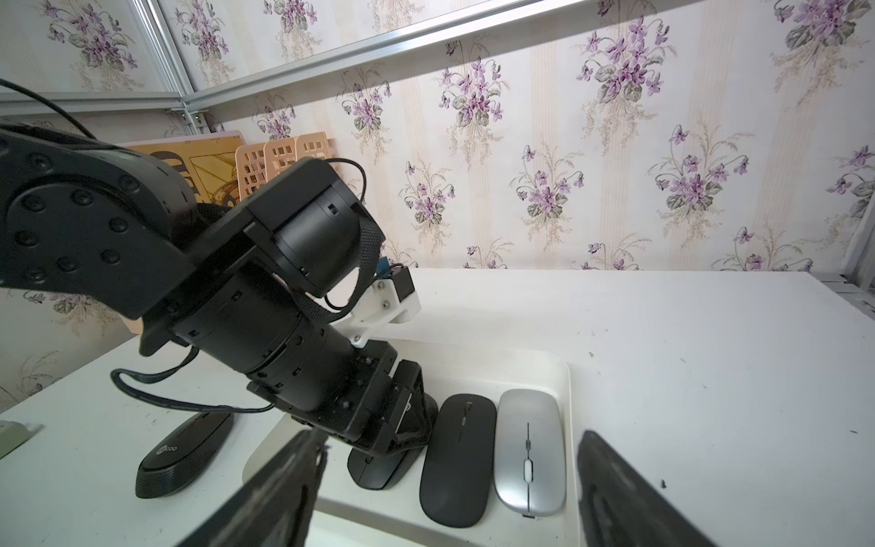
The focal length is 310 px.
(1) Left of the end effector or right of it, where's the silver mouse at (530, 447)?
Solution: right
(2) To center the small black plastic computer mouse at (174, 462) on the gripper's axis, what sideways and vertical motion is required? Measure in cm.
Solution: left by 25.8 cm; down by 19.8 cm
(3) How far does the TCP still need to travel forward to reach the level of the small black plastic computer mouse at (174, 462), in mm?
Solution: 123 mm
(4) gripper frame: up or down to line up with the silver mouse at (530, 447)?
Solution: down
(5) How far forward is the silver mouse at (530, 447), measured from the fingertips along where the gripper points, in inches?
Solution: 4.3 in
